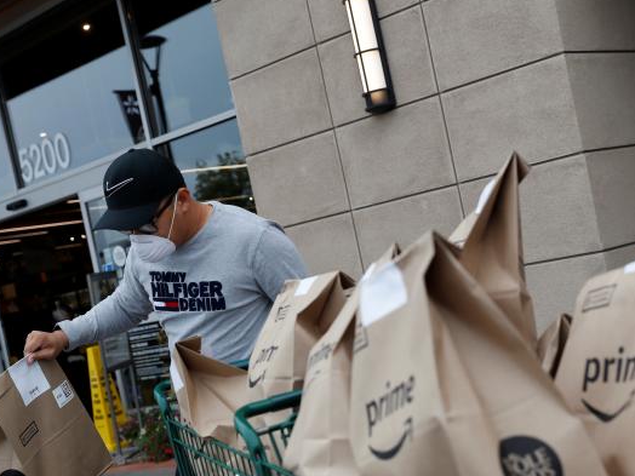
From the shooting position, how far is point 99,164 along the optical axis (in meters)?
10.1

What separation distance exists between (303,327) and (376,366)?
788 mm

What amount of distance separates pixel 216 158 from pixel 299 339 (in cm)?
687

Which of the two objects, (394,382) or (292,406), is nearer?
(394,382)

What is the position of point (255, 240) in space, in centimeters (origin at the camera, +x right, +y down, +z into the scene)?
(-21, 1, 321)

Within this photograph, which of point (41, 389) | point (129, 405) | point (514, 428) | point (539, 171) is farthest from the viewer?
point (129, 405)

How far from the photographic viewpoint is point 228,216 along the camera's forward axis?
10.8 feet

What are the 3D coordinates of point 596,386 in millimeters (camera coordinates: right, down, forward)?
(449, 240, 1483)

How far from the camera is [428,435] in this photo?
1346 mm

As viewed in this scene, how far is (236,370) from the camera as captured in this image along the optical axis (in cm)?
249

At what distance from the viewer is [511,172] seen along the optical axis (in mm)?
1641

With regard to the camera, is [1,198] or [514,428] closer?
[514,428]

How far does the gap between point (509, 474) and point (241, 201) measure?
7.50 m

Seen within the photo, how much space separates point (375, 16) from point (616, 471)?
491 centimetres

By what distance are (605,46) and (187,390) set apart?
394 centimetres

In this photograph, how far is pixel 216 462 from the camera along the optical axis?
2238 millimetres

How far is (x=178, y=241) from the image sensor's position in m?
3.22

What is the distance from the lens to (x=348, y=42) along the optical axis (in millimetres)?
6172

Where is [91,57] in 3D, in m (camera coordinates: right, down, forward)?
(-2.43, -1.95, 10.23)

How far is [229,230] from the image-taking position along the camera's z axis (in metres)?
3.24

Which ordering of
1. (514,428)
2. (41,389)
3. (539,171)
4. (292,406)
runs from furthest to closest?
(539,171), (41,389), (292,406), (514,428)

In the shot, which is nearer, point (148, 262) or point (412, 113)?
point (148, 262)

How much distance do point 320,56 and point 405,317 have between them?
512 centimetres
